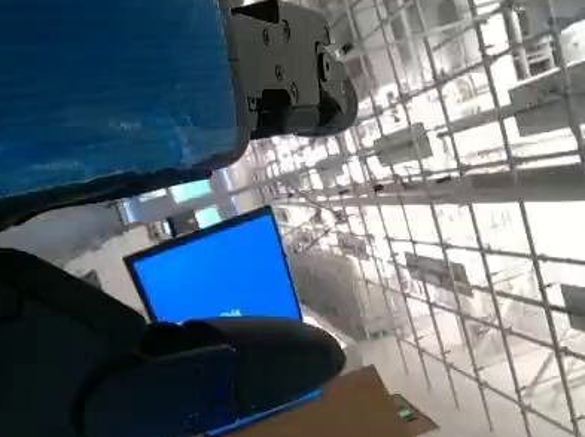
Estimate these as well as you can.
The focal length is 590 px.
Question: how about the spot at pixel (x=162, y=272), is it farther than 0.5 m from the camera
Answer: Yes

Question: How far off is the spot at pixel (x=261, y=263) from whoever took this picture? Round it.
Answer: Roughly 1.4 m

Question: From the camera, how far is the spot at pixel (x=206, y=271)? Round it.
Answer: Roughly 1.3 m

